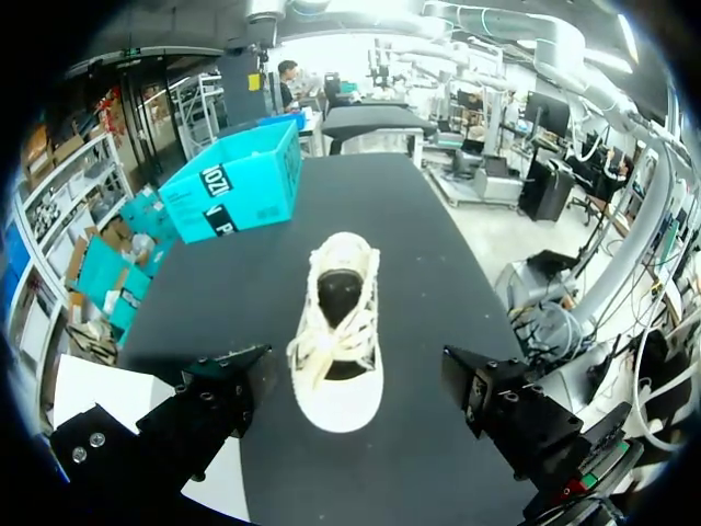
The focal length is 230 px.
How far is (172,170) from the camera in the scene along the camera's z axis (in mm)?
2450

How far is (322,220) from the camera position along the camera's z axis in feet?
1.519

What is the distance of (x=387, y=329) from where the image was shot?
0.291 meters

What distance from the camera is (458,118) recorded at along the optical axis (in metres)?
2.763

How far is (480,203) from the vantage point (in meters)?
1.778

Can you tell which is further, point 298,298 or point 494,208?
point 494,208

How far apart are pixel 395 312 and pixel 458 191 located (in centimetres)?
192.2

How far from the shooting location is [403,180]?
1.916ft

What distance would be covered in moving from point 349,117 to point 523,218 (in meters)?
1.722

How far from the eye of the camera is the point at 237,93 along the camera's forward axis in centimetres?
116.3

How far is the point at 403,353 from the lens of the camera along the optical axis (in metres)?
0.266

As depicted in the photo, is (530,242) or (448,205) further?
(448,205)

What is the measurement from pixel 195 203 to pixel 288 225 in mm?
215

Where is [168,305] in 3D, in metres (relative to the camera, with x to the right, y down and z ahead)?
(-0.357, 0.067, 0.326)

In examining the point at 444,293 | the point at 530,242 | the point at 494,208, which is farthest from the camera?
the point at 494,208

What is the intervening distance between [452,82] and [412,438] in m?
4.287

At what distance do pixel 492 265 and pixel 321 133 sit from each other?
1.346 meters

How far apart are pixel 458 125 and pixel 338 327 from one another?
3.832 metres

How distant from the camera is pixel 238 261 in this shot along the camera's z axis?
0.395 m

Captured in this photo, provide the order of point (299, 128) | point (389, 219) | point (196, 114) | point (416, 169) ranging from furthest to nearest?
point (196, 114)
point (299, 128)
point (416, 169)
point (389, 219)

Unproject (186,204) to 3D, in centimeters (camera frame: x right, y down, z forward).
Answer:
(-36.1, -13.9, 38.0)

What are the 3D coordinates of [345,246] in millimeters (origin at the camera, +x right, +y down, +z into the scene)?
(-16, -33, 320)
